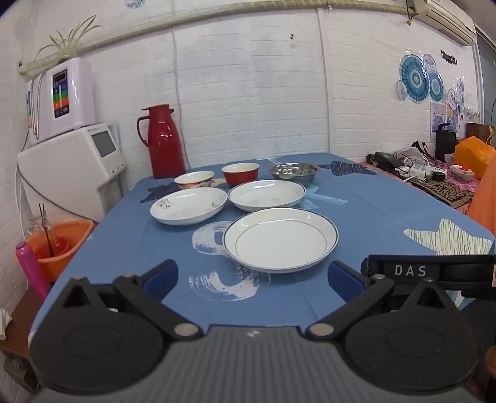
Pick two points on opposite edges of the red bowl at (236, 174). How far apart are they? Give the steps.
Actual size ≈ 9.7 cm
Edge pixels: (224, 177), (258, 167)
Apparent size = √((258 − 224)² + (177 − 167)²) = 35 px
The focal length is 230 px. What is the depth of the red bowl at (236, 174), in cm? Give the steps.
Depth = focal length × actual size ÷ apparent size = 230 × 9.7 ÷ 35 = 63.7 cm
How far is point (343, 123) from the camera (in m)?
1.04
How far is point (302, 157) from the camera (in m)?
0.99
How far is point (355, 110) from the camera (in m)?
1.03
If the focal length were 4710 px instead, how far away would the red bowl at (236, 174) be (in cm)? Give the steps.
Depth = focal length × actual size ÷ apparent size = 4710 × 9.7 ÷ 35 = 1305.3 cm
